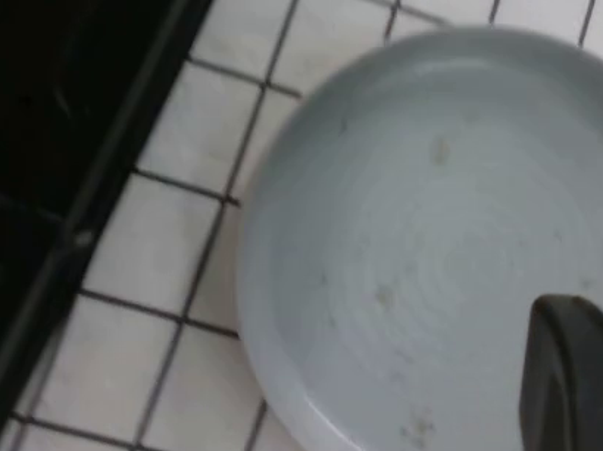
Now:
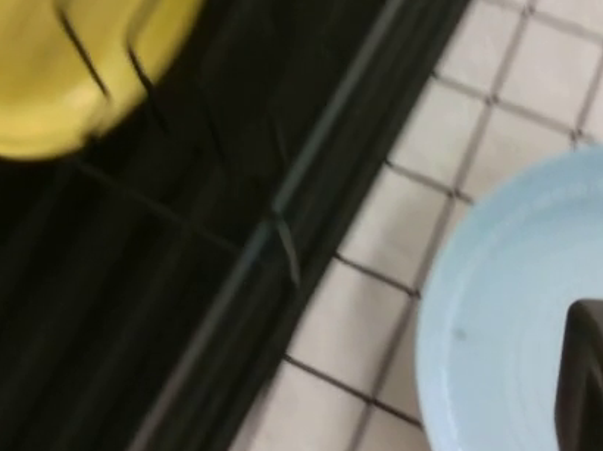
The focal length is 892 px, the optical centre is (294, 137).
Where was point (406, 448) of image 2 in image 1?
[222, 364]
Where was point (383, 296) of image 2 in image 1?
[191, 207]
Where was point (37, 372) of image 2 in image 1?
out of view
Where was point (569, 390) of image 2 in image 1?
on the gripper
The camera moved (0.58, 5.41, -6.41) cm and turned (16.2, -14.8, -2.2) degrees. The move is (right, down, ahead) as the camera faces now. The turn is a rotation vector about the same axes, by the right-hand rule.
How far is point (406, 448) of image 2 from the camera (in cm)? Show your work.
Same point in image 1: (222, 364)
Lens distortion: small
Without the rotation = (222, 364) rotated by (-16.2, 14.8, 2.2) degrees = (446, 669)
Parallax in y = 669 - 448 = 221 px
Pixels from centre = 669 - 137 = 532 px
Depth = (focal length · move down - pixels from centre · move ahead) / parallax = (892 · 5.41 - 532 · (-6.41)) / 221 = (4825.72 - (-3410.12)) / 221 = 8235.84 / 221 = 37.3 cm
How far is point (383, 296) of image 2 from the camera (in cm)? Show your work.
Same point in image 1: (191, 207)
Lens distortion: small
Without the rotation = (191, 207) rotated by (-16.2, 14.8, 2.2) degrees = (417, 476)
Parallax in y = 476 - 296 = 180 px
Pixels from centre = 476 - 137 = 339 px
Depth = (focal length · move down - pixels from centre · move ahead) / parallax = (892 · 5.41 - 339 · (-6.41)) / 180 = (4825.72 - (-2172.99)) / 180 = 6998.71 / 180 = 38.9 cm
